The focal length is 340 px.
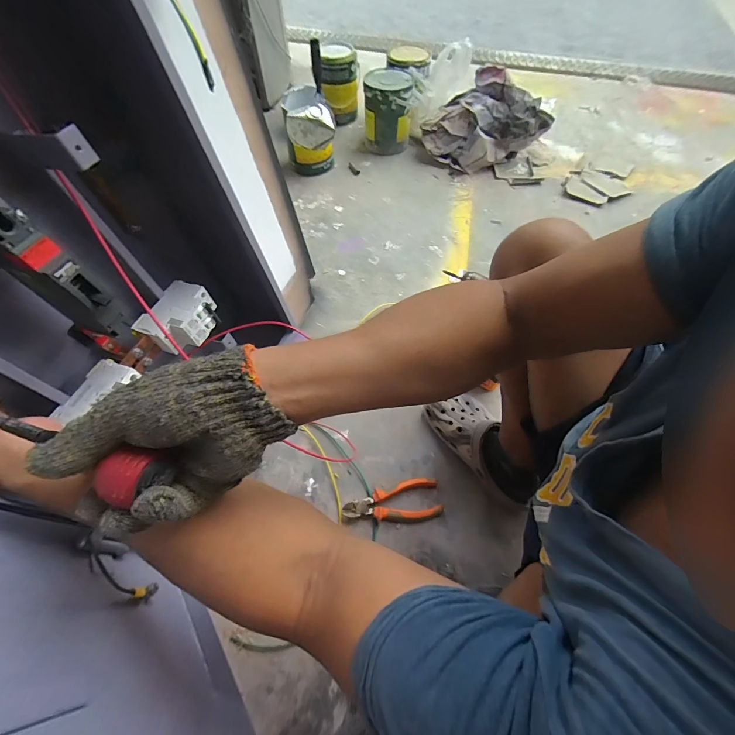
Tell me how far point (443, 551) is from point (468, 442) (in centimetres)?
19.5

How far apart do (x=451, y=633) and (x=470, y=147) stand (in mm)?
1377

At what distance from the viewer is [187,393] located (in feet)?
0.654

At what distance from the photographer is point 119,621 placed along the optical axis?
303mm

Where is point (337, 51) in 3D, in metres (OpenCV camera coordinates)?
(-0.109, -1.161, 1.254)

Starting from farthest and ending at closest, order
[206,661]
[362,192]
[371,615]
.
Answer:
1. [362,192]
2. [206,661]
3. [371,615]

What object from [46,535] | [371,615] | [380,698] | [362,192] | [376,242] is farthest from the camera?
[362,192]

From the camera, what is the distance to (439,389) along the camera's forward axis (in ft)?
0.895

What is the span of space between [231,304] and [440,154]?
103.8 cm

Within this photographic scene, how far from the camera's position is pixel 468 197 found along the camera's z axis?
1.146m

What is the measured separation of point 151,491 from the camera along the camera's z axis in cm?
19.6

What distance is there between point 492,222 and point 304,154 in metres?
0.652

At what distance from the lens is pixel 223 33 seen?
1.573 feet

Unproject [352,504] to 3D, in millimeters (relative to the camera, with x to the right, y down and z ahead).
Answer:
(-27, 247, 615)

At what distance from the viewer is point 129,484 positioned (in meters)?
0.200

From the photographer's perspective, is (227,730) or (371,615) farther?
(227,730)

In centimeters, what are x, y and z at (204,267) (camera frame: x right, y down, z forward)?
(-24.7, -15.1, 51.7)

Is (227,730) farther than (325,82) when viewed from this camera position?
No

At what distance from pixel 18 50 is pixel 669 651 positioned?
24.51 inches

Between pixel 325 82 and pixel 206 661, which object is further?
pixel 325 82

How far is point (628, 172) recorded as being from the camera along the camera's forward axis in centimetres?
125.0

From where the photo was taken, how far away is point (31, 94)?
337mm

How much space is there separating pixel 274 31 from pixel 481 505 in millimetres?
1753
